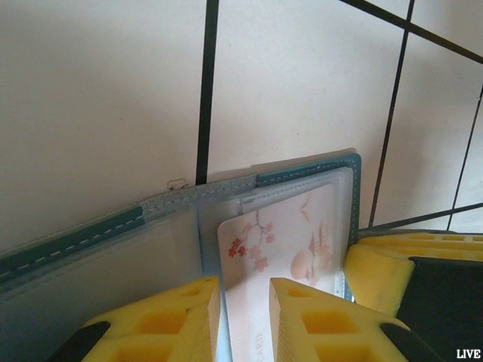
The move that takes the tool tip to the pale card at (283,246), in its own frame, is 1.5 centimeters to the right, 0.2 centimeters up and 2.0 centimeters forward.
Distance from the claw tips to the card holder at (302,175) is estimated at 5.1 centimeters.
